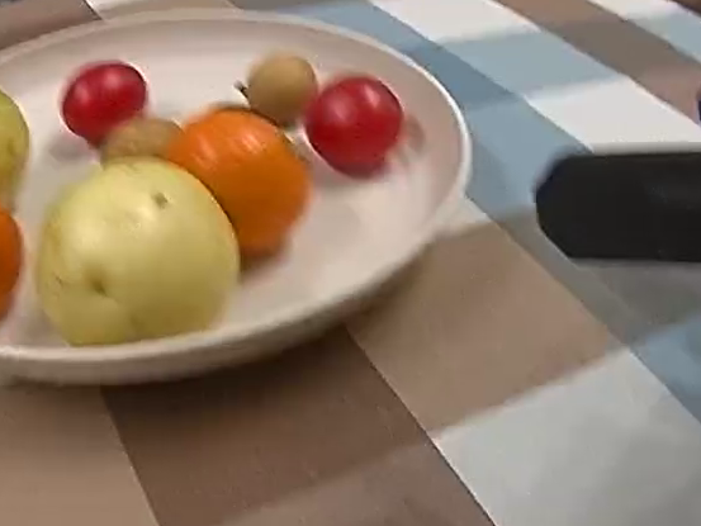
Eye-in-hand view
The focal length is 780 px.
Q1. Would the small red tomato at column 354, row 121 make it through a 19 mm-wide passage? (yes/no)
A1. no

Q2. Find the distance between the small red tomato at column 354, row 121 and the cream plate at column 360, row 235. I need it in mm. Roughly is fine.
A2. 38

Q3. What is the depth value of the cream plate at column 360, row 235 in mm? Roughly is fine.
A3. 229

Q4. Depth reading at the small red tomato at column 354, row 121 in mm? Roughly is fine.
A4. 233

